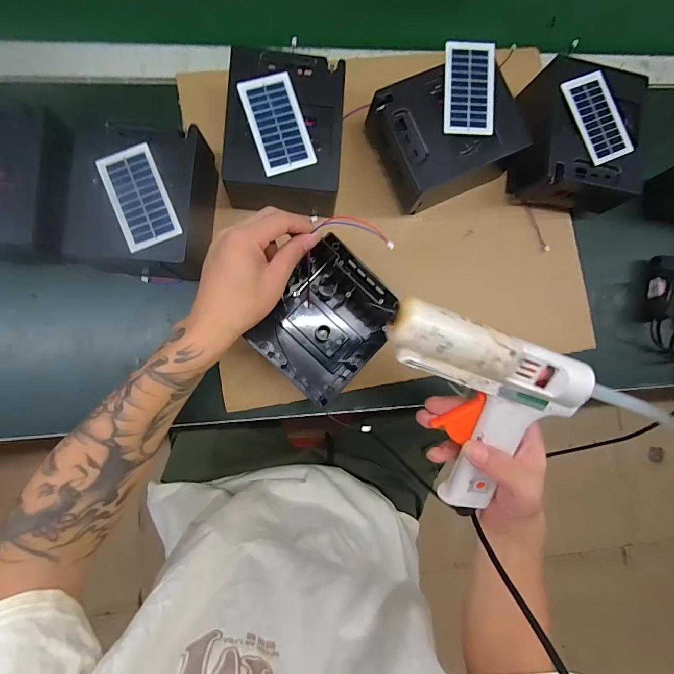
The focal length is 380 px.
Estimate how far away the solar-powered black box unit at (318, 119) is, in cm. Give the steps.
Endpoints: (282, 51), (283, 210)
True size ≈ 17.2 cm
Size in the image = √((283 - 282)² + (210 - 51)²) = 159 px
Depth = focal length · true size / size in the image = 380 · 17.2 / 159 = 41.1 cm
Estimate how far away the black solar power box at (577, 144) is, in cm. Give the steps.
Endpoints: (574, 57), (574, 214)
True size ≈ 18.4 cm
Size in the image = 214 - 57 = 157 px
Depth = focal length · true size / size in the image = 380 · 18.4 / 157 = 44.5 cm
